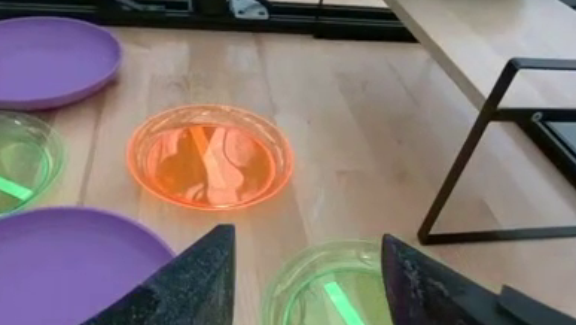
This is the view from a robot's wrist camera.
Straight-line distance, point 561,234 to point 106,178, in cm? A rough figure will do. Spell it out. Answer: Forty-one centimetres
How far into the scene is point 426,252, counting from the camera, in cm? A rough figure will do. Spell it out. Answer: Forty-one centimetres
So how far is point 426,252 from point 26,127, in cm? A rough figure will do. Spell it out. Answer: Thirty-nine centimetres
I need to know if point 392,127 is closer than 100 centimetres to the camera. True or false? Answer: True
Estimate how far point 392,127 lies from point 369,187 in the physical scene. Give it in cm. A rough figure will do. Spell it out. Answer: Eleven centimetres
At what distance from the camera does point 561,234 appear, in cm? A rough figure will do. Spell it out. Answer: Forty-five centimetres
From where this photo was taken, how far away is point 369,187, in cm? A rough figure will do. Spell it out. Answer: Forty-six centimetres
